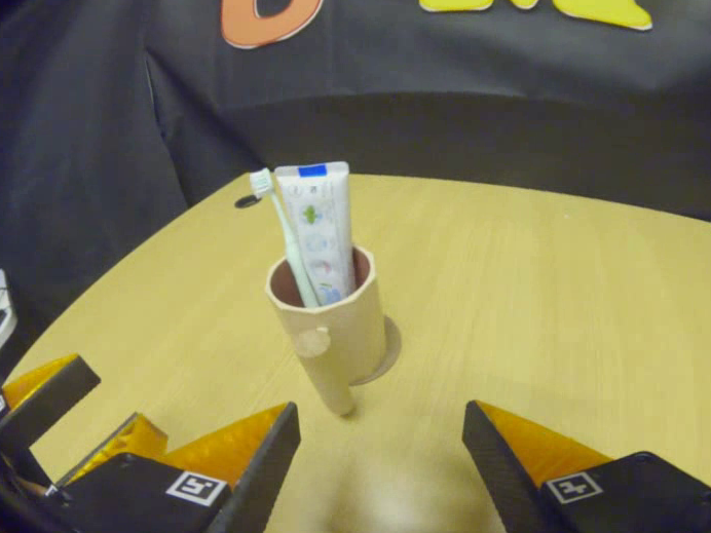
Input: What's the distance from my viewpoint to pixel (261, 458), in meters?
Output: 0.094
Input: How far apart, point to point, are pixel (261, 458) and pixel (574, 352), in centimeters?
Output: 29.3
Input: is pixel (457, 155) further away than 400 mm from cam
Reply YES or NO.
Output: YES
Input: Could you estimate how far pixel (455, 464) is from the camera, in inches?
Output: 7.8
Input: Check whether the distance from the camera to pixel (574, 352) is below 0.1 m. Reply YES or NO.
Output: NO
